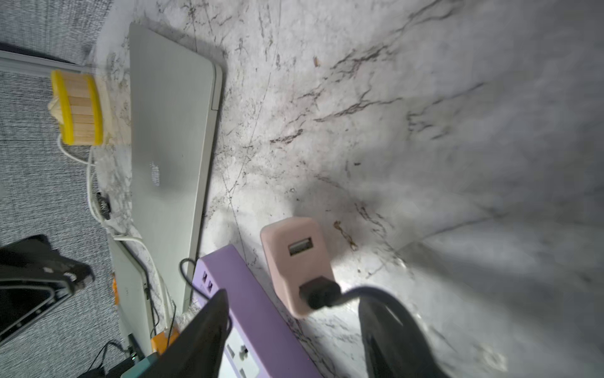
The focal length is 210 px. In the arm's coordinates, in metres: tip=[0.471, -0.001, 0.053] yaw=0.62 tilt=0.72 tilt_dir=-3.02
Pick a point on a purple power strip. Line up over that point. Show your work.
Purple power strip: at (261, 331)
Spot straight below the gripper: (306, 295)
Error right in the image ≈ -0.053 m
Error up in the image ≈ -0.060 m
Image right, in the arm's axes = (cos(yaw), sin(yaw)) = (cos(0.62), sin(0.62)) = (0.814, 0.581)
Image up, in the arm's axes = (-sin(yaw), cos(yaw)) = (-0.581, 0.814)
Move = error right × image right + error up × image up = -0.053 × (0.814, 0.581) + (-0.060) × (-0.581, 0.814) = (-0.008, -0.080) m
Goal = tip + move = (0.471, -0.001) + (-0.008, -0.080) = (0.463, -0.081) m
Distance to move = √((-0.008)² + (-0.080)²) = 0.080 m
Lined up to begin with (within 0.02 m)? 0.080 ≥ 0.02, so no
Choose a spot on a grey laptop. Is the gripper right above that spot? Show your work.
Grey laptop: at (175, 79)
Spot straight below the gripper: (306, 295)
Error right in the image ≈ -0.173 m
Error up in the image ≈ 0.129 m
Image right, in the arm's axes = (cos(yaw), sin(yaw)) = (cos(0.62), sin(0.62)) = (0.814, 0.581)
Image up, in the arm's axes = (-sin(yaw), cos(yaw)) = (-0.581, 0.814)
Move = error right × image right + error up × image up = -0.173 × (0.814, 0.581) + 0.129 × (-0.581, 0.814) = (-0.216, 0.004) m
Goal = tip + move = (0.471, -0.001) + (-0.216, 0.004) = (0.255, 0.003) m
Distance to move = √((-0.216)² + 0.004²) = 0.216 m
Lined up (within 0.02 m)? 0.216 ≥ 0.02, so no
